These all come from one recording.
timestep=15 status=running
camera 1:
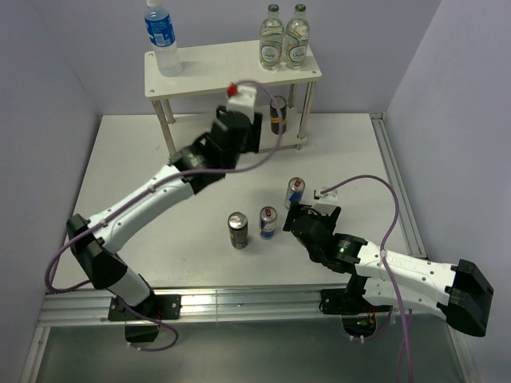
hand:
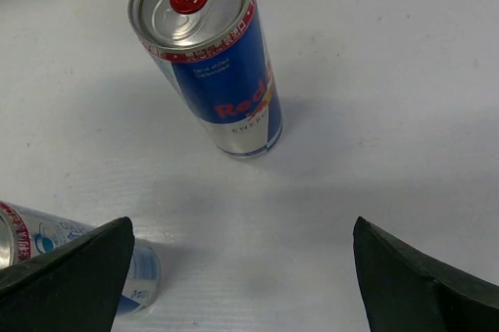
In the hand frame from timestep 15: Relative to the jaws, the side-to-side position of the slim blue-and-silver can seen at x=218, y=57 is 1.0 cm left.
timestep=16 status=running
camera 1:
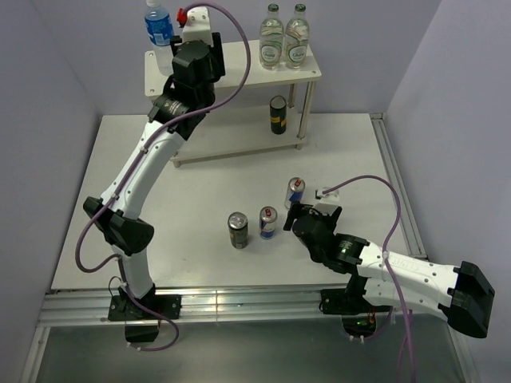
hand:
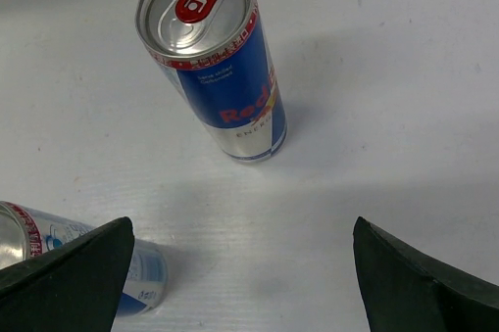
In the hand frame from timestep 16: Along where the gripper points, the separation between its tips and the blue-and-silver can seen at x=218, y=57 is 5.9 cm.
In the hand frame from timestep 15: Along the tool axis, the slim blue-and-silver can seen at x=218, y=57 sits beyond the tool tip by 5.7 cm.
